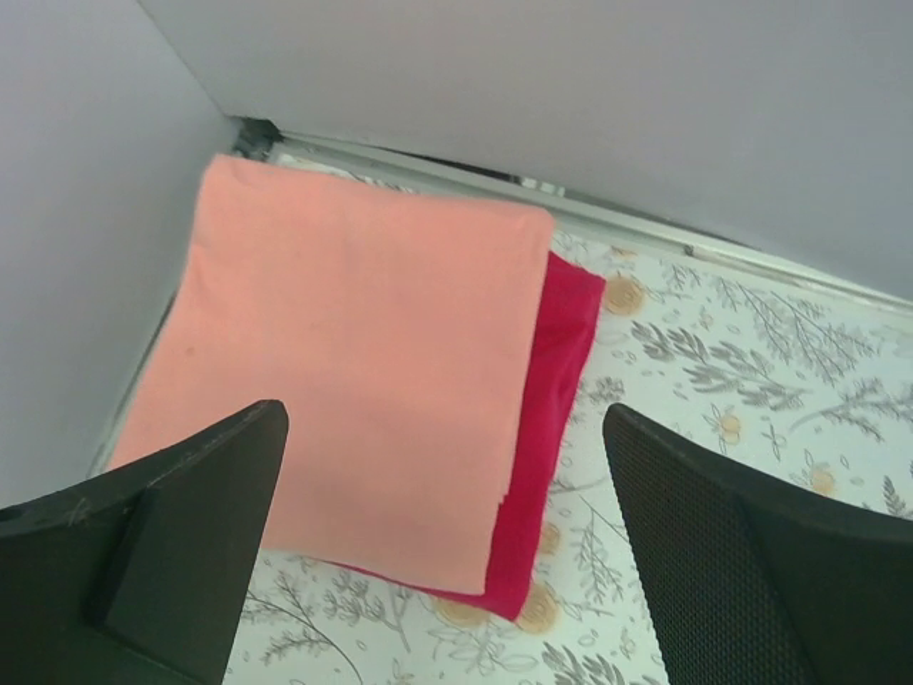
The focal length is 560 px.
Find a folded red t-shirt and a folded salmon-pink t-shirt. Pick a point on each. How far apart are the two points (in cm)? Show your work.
Folded red t-shirt: pixel (549, 444), depth ≈ 32.4 cm
Folded salmon-pink t-shirt: pixel (355, 371), depth ≈ 31.9 cm
Gap across the image ≈ 11.9 cm
Depth gap = 32.4 − 31.9 = 0.5 cm
Straight-line distance = √(gap across the image² + depth gap²) = √(11.9² + 0.5²) = 11.9 cm
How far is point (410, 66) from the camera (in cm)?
33.1
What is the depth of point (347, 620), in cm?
33.4
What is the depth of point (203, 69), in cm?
40.4
